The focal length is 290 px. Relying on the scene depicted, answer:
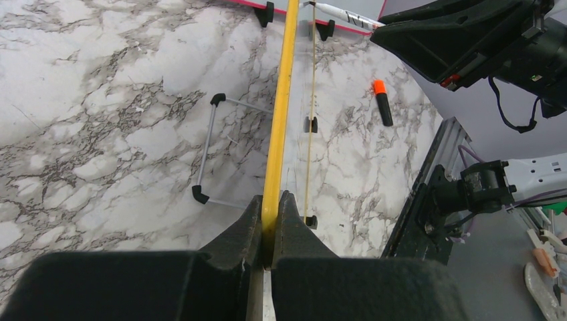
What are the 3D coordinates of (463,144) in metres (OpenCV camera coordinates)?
(0.489, -0.055, 0.795)

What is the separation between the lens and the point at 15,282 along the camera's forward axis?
239mm

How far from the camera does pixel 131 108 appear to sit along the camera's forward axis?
1.103 feet

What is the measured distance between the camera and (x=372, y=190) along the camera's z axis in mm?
529

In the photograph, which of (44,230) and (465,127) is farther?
(465,127)

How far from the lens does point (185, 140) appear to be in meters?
0.360

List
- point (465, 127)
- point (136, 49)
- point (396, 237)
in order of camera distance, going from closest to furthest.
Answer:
point (136, 49) → point (396, 237) → point (465, 127)

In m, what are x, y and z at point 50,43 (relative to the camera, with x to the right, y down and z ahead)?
(-0.256, -0.130, 0.310)

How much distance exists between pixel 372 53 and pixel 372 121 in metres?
0.199

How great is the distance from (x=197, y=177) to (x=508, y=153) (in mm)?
837

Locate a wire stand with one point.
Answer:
[208,148]

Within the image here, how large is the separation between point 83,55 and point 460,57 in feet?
1.295

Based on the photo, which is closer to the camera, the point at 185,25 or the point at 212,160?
the point at 212,160

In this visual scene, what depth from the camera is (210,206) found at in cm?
35.1

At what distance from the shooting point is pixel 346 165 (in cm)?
51.2

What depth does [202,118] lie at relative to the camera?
0.383 m

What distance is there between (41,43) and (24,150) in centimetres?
12.2

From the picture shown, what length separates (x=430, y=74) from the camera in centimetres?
29.0
